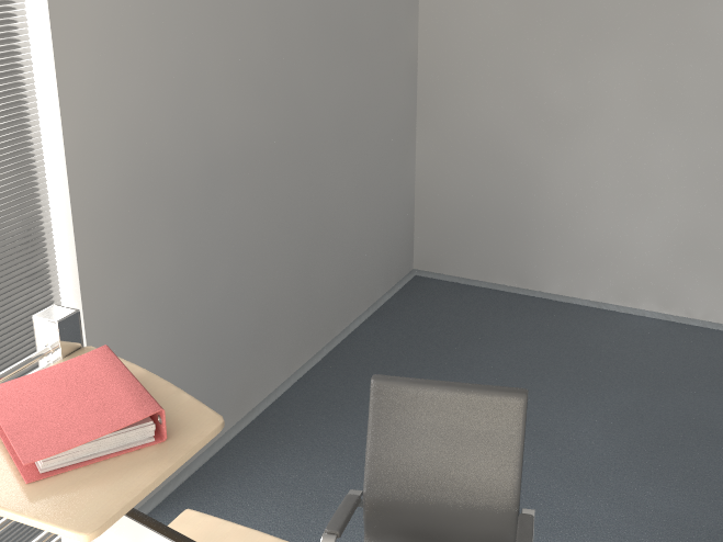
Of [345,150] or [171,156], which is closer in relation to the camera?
[171,156]

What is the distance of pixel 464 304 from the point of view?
6.07 metres

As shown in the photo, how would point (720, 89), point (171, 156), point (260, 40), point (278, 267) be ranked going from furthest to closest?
1. point (720, 89)
2. point (278, 267)
3. point (260, 40)
4. point (171, 156)

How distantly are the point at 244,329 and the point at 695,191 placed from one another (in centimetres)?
273

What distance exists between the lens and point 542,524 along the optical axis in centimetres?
401

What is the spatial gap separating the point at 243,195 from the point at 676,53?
2601mm

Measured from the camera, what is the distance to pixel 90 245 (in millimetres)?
3559

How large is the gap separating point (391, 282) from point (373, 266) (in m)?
0.34

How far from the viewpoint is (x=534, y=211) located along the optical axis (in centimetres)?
601

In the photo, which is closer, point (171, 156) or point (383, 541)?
point (383, 541)

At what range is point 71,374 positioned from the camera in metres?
2.04

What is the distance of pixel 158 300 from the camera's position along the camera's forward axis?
13.1 ft

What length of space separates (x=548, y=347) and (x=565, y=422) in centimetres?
83

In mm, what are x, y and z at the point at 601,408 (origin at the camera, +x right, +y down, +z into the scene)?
(1218, 698, 4876)

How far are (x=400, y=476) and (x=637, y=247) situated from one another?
10.8 ft

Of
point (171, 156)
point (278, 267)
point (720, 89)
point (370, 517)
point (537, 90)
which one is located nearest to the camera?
point (370, 517)

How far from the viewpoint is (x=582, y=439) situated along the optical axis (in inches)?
182

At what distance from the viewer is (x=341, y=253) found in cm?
548

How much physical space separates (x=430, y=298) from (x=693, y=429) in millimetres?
1977

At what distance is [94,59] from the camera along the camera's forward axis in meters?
3.41

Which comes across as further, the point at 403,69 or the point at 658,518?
the point at 403,69

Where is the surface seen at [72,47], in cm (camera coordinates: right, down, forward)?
(-96, -75, 331)

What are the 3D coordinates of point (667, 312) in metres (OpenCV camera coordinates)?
(1.87, 0.25, 5.85)
